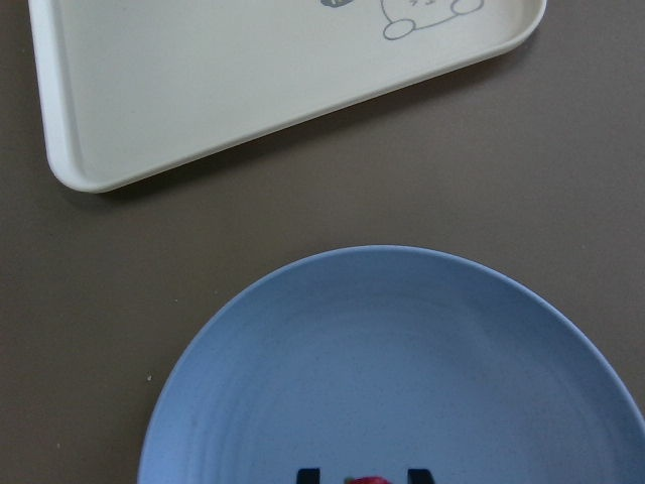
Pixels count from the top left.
Q: Tell me if the point at column 21, row 436 is farther away than the point at column 338, row 251. Answer yes or no.
A: Yes
Q: Check whether the distance from the camera to the point at column 464, row 132 is below 10 cm. Answer yes or no.
A: No
Q: Check: the point at column 593, row 86 nearer than 40 cm to camera? Answer yes or no.
A: Yes
Q: depth from camera for the point at column 432, row 325
A: Approximately 22.6 cm
